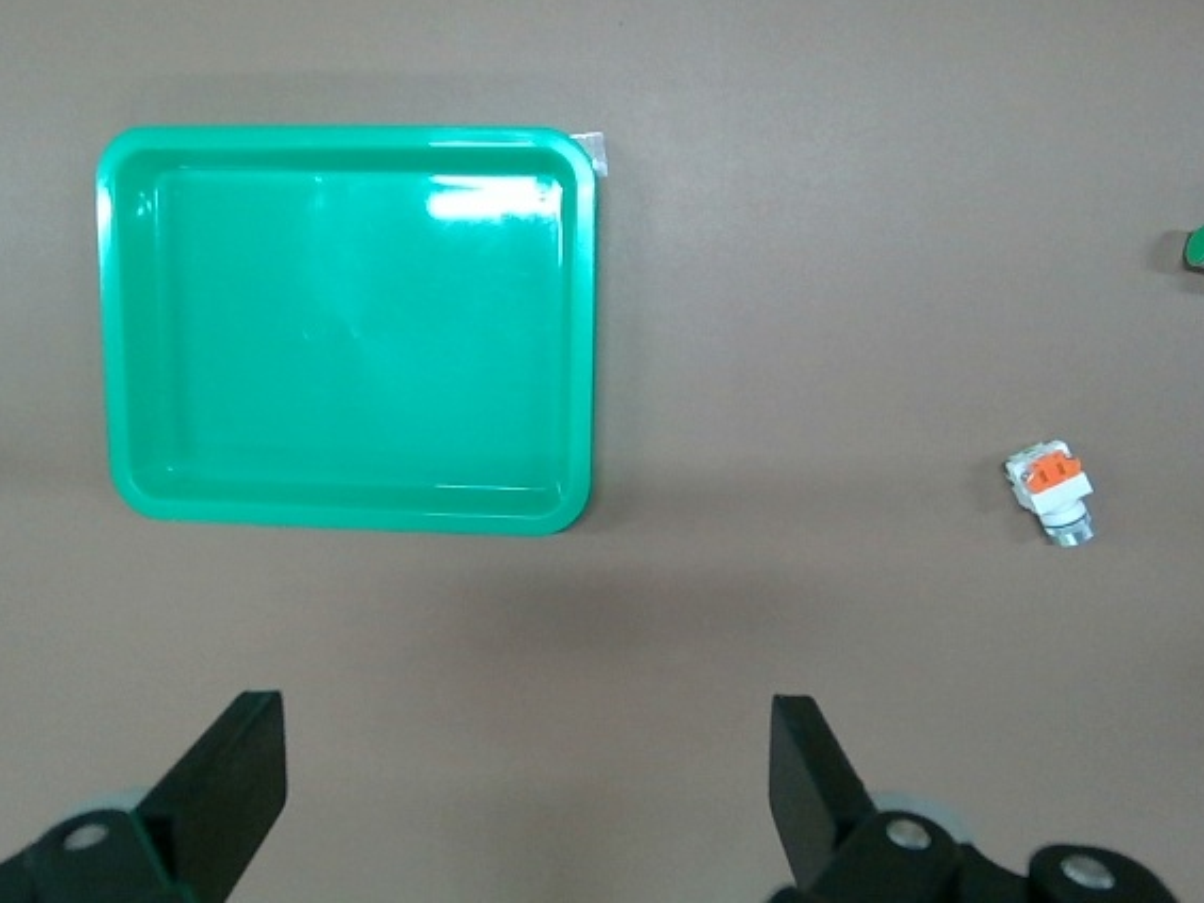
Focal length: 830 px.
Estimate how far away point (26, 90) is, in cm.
56.7
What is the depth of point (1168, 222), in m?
0.521
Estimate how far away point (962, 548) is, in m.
0.557
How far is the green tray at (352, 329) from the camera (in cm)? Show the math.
Physical size: about 33.1 cm
Edge pixels: (102, 323), (594, 333)
Apparent size = sqrt((594 - 102)^2 + (333 - 323)^2) = 492 px
Depth = focal length * physical size / apparent size = 830 * 33.1 / 492 = 55.8 cm
